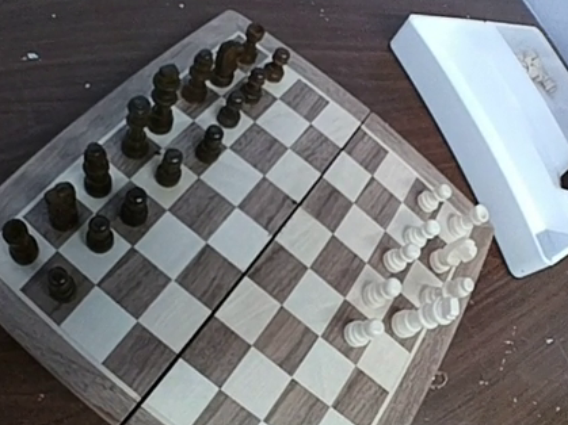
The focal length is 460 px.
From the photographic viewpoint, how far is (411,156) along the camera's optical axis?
351 mm

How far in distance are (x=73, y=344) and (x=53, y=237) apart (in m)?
0.061

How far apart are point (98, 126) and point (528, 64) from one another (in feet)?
1.764

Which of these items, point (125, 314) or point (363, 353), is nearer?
point (125, 314)

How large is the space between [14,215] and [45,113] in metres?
0.093

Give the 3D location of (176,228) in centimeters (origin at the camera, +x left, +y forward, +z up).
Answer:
(6.2, 25.9, -0.9)

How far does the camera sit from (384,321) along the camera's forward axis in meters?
0.285

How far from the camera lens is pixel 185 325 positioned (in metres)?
0.238

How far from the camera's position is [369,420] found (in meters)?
0.254

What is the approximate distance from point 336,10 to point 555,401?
43.4 cm

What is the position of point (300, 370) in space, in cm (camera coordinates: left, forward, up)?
(-1.0, 25.1, -9.0)

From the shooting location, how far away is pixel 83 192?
0.247 metres

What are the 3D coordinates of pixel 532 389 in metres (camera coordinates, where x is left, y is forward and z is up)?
(-0.221, 0.340, -0.150)

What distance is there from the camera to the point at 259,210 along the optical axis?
283 millimetres

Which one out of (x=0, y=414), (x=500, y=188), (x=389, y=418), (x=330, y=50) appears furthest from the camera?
(x=330, y=50)

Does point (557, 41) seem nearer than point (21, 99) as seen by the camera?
No

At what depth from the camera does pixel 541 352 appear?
360mm

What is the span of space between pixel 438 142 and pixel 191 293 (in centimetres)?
27.8

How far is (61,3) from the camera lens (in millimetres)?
327

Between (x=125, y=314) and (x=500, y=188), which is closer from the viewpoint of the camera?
(x=125, y=314)

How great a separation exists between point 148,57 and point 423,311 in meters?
0.271

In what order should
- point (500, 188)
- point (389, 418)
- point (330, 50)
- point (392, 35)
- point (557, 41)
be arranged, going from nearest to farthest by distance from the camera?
1. point (389, 418)
2. point (500, 188)
3. point (330, 50)
4. point (392, 35)
5. point (557, 41)

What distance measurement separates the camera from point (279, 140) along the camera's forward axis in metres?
0.311
